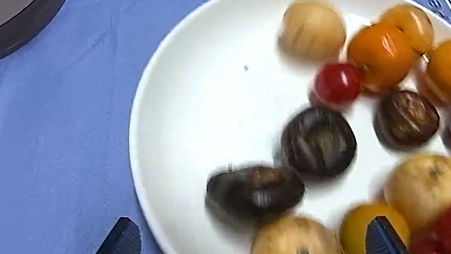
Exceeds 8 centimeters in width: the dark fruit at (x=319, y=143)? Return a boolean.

False

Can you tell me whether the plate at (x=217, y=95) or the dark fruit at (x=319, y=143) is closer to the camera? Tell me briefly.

Pretty sure it's the dark fruit.

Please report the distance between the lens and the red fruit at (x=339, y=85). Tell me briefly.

Around 21.8 centimeters.

